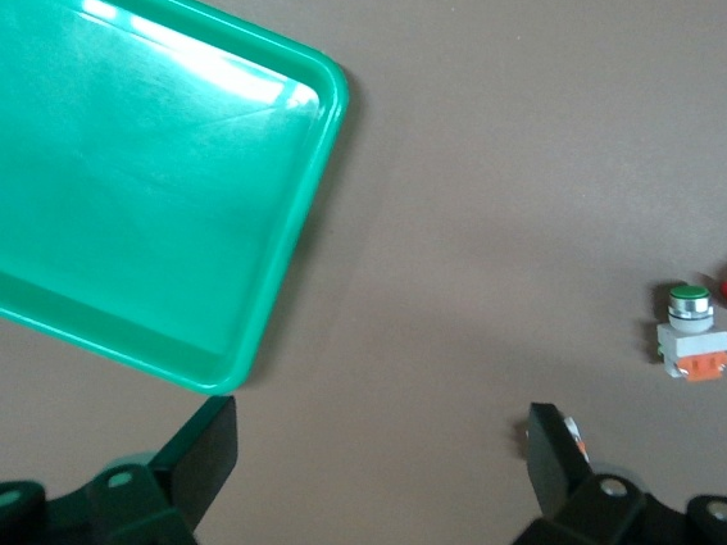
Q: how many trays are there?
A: Just one
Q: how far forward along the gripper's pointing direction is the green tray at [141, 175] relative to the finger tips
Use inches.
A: 7.6 inches
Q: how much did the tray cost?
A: Can't tell from the photo
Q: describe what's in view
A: A wrist camera looks down at a plain grey-brown surface with a shiny plastic tray at upper left, black gripper fingers along the bottom, and a small push-button-like part with an orange piece at the right.
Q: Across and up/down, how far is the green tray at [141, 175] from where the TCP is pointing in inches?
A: Left 7.2 inches, up 3.7 inches
